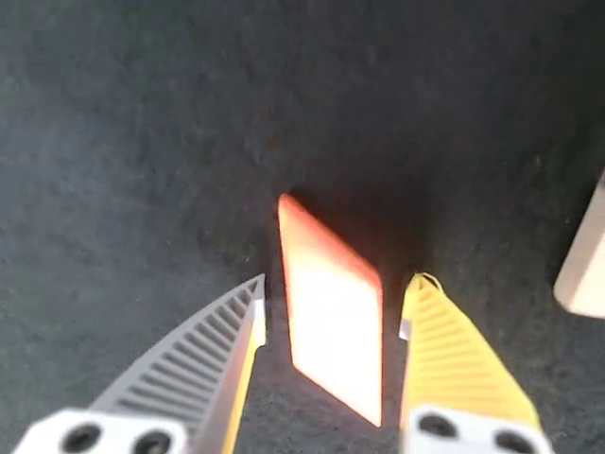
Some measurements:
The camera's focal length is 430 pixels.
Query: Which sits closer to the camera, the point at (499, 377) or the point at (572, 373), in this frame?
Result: the point at (499, 377)
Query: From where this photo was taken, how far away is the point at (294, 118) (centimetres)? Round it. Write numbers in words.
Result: ten centimetres
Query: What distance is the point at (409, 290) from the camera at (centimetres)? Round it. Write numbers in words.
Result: twelve centimetres
